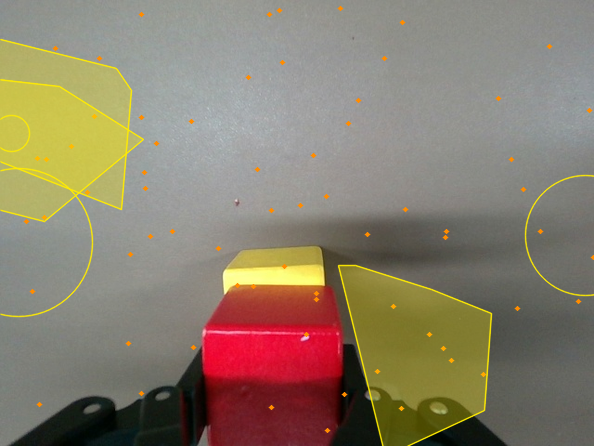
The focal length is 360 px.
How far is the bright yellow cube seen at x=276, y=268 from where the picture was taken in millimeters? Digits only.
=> 175
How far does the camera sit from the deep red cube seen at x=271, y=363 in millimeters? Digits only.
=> 128
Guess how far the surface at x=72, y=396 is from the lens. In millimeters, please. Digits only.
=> 238
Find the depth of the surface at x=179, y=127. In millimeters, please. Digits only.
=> 210
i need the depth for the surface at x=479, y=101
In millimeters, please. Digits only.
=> 203
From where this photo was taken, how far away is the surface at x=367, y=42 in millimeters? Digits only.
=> 200
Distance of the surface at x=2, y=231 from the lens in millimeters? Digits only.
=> 222
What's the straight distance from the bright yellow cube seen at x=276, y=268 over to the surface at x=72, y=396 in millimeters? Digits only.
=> 179
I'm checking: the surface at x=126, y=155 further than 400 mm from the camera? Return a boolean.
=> False
